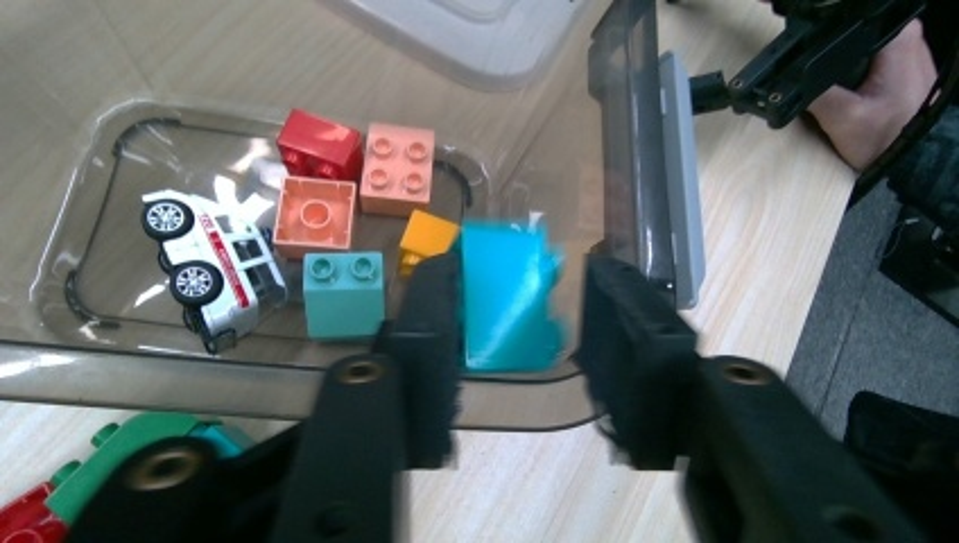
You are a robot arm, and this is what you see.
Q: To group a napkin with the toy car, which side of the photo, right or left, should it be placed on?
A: Left.
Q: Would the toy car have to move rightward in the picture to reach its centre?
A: Yes.
